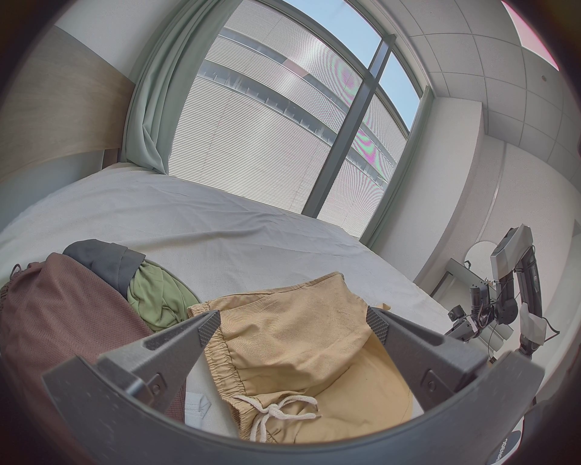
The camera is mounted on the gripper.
farther from lens, the spot at pixel [295, 372] or the spot at pixel [375, 158] = The spot at pixel [375, 158]
the spot at pixel [274, 116] distance from lens = 100.5 centimetres
nearest pick (the spot at pixel [324, 110], the spot at pixel [327, 308]) = The spot at pixel [327, 308]
nearest pick (the spot at pixel [237, 272], the spot at pixel [273, 156]) = The spot at pixel [237, 272]
spatial distance the spot at pixel [273, 156] to the spot at pixel [237, 272] = 107.0 centimetres
